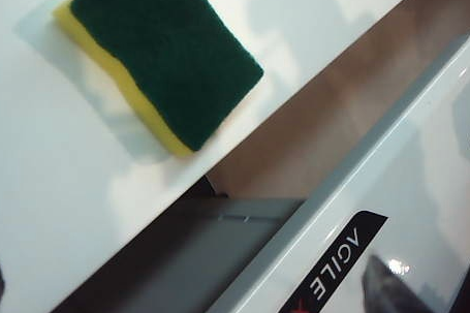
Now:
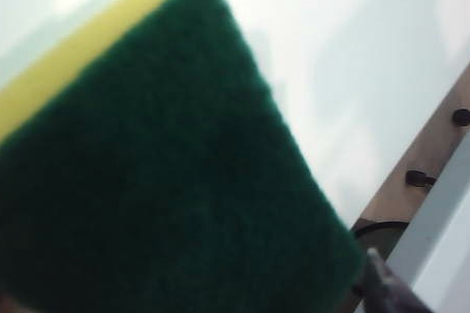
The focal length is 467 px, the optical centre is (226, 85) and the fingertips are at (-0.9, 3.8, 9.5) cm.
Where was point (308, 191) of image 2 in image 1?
[224, 33]
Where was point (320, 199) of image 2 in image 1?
[232, 38]
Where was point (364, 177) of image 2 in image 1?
[289, 73]
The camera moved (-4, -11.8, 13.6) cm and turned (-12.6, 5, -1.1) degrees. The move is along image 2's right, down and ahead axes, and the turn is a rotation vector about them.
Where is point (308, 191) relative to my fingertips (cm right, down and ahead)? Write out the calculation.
Same point in image 1: (224, 33)
Lens distortion: small
With the camera's turn undone = (224, 33) rotated by (12.6, -5, 1.1) degrees = (184, -76)
Parallax in y = -76 − 191 = -267 px
Pixels from centre = -76 − 85 = -161 px
Depth = (focal length × move down − pixels from centre × move ahead) / parallax = (467 × (-11.8) − (-161) × 13.6) / (-267) = (-5510.6 − (-2189.6)) / (-267) = -3321 / (-267) = 12.4 cm
Right of the camera = (x − centre x) × depth / focal length = (308 − 226) × 12.4 / 467 = 2.2 cm
Down from the camera = (y − centre y) × depth / focal length = (191 − 85) × 12.4 / 467 = 2.8 cm
From the fingertips = (right, down, depth) − fingertips = (2.2, 2.8, 12.4) − (-0.9, 3.8, 9.5) = (3.1, -1.0, 2.9) cm
Between the fingers? no
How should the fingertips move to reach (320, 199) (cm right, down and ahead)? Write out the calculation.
Same point in image 1: (232, 38)
Lens distortion: small
With the camera's turn undone = (232, 38) rotated by (12.6, -5, 1.1) degrees = (192, -70)
Parallax in y = -70 − 199 = -269 px
Pixels from centre = -70 − 85 = -155 px
Depth = (focal length × move down − pixels from centre × move ahead) / parallax = (467 × (-11.8) − (-155) × 13.6) / (-269) = (-5510.6 − (-2108)) / (-269) = -3402.6 / (-269) = 12.6 cm
Right of the camera = (x − centre x) × depth / focal length = (320 − 226) × 12.6 / 467 = 2.5 cm
Down from the camera = (y − centre y) × depth / focal length = (199 − 85) × 12.6 / 467 = 3.1 cm
From the fingertips = (right, down, depth) − fingertips = (2.5, 3.1, 12.6) − (-0.9, 3.8, 9.5) = (3.4, -0.7, 3.1) cm
Between the fingers? no
